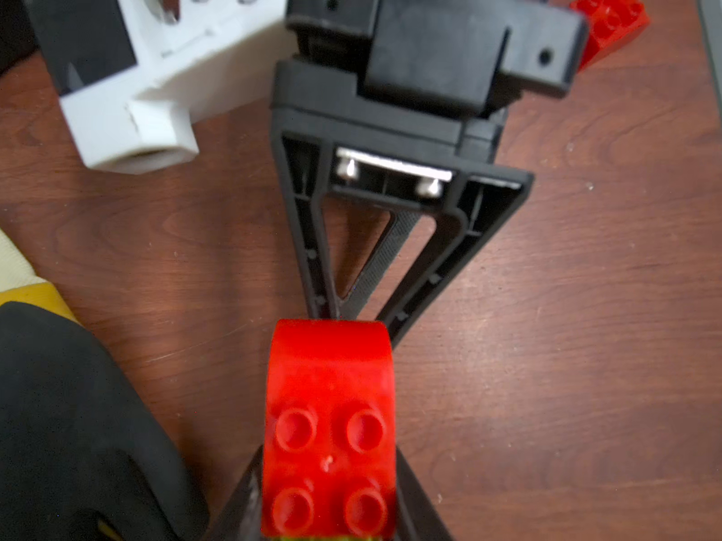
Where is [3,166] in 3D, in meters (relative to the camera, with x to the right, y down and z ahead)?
(-0.218, -0.060, 0.164)

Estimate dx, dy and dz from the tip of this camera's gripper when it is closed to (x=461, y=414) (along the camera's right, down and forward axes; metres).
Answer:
(0.065, 0.023, 0.081)

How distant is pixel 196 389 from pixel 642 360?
0.253 metres

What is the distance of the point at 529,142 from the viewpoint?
7.81 inches

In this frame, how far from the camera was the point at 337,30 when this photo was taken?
0.249 feet

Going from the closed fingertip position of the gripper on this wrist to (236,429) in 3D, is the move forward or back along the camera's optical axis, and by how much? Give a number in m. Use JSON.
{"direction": "forward", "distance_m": 0.064}

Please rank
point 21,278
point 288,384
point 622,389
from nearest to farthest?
point 288,384, point 21,278, point 622,389

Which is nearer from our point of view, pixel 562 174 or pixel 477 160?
pixel 477 160

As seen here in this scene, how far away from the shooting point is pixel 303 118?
8.3cm

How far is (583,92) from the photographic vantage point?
0.205 m

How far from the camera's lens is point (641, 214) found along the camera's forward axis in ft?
0.655

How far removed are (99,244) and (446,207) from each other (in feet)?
0.632

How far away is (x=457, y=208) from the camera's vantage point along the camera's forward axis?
3.75 inches

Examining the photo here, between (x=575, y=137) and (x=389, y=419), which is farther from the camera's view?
(x=575, y=137)

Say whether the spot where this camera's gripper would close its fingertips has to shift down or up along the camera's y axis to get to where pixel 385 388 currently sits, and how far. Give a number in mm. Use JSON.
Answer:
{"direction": "up", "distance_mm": 26}

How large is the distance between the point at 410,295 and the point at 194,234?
0.433ft

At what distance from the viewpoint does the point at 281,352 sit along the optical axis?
0.246ft

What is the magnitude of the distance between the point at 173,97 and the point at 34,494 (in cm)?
19.1

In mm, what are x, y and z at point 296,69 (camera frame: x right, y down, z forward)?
(-17, -49, 79)

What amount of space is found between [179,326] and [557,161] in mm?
242

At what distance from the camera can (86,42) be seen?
83mm

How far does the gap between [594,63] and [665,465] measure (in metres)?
0.224

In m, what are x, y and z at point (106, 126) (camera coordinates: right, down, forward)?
(-0.078, -0.041, 0.086)

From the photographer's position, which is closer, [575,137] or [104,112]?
[104,112]

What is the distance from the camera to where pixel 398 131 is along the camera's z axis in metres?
0.083

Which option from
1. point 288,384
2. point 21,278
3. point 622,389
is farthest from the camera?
point 622,389

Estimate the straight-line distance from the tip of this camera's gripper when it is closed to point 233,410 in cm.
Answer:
9.2
